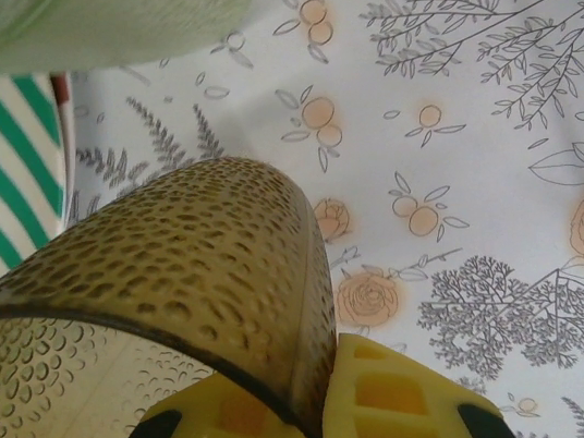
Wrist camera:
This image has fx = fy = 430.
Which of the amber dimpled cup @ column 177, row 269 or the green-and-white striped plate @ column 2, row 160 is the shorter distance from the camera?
the amber dimpled cup
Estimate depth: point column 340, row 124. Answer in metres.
approx. 0.165 metres
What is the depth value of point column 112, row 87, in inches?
approx. 6.8 inches
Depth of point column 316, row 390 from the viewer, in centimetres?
approx. 6.9 centimetres
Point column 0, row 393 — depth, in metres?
approx. 0.097 metres
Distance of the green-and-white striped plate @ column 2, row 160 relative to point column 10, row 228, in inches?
approx. 1.1 inches
